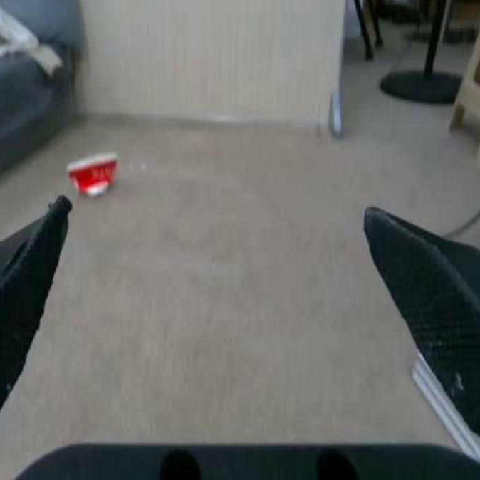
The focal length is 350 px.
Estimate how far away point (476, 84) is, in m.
1.20
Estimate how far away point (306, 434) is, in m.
0.52
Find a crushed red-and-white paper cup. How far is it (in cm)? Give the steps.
Location: (92, 174)
Edges: (71, 181), (115, 171)
Apparent size = √((115 - 71)² + (181 - 171)²) = 45 px
Actual size ≈ 13.4 cm
Depth = focal length · actual size / apparent size = 350 · 13.4 / 45 = 104.2 cm
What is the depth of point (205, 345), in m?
0.65
